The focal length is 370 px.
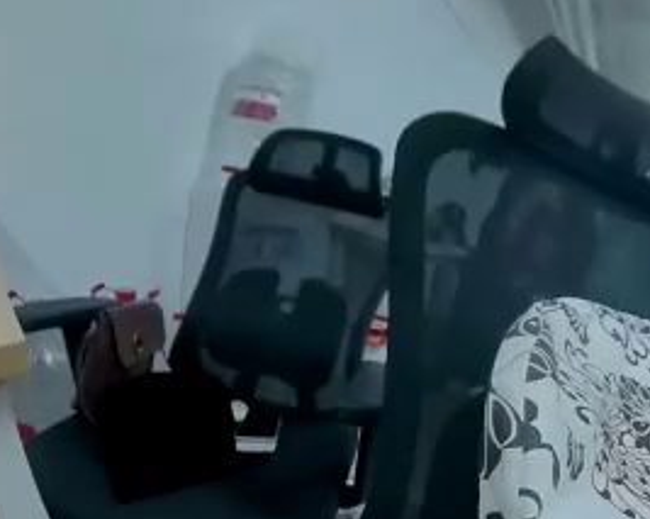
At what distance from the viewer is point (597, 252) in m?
0.230

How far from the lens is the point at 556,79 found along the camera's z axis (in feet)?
0.693

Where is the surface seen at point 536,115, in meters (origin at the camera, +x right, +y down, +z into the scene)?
(0.131, -0.105, 0.221)

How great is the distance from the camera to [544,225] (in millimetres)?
239

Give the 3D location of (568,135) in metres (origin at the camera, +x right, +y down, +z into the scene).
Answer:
(0.154, -0.094, 0.215)

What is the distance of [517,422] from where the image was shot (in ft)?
0.335

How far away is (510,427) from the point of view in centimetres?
10.2

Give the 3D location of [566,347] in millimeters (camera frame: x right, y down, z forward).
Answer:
(104, 36, 135)

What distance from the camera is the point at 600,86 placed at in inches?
7.95

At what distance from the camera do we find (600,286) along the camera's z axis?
22.9 cm

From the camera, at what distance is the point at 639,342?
0.145 meters

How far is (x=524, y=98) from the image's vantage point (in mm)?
221
